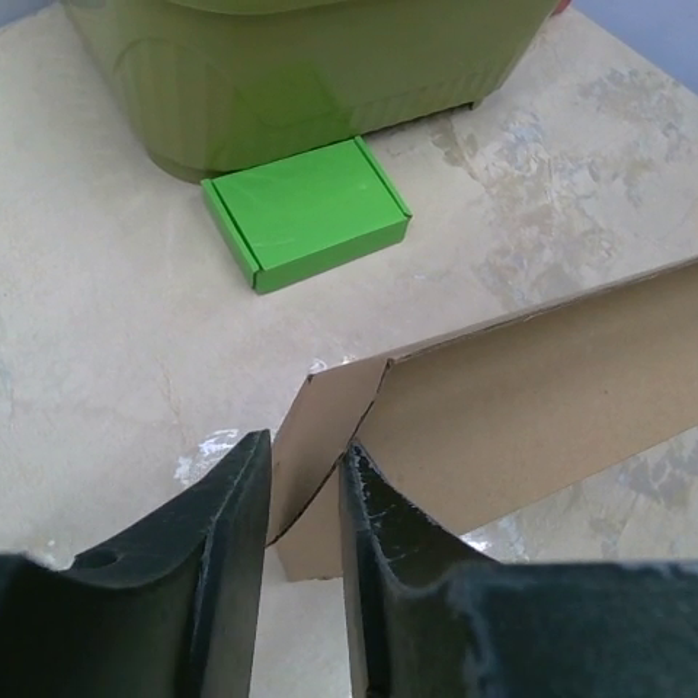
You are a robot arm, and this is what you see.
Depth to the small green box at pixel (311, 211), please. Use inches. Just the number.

15.6

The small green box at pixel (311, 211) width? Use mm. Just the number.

88

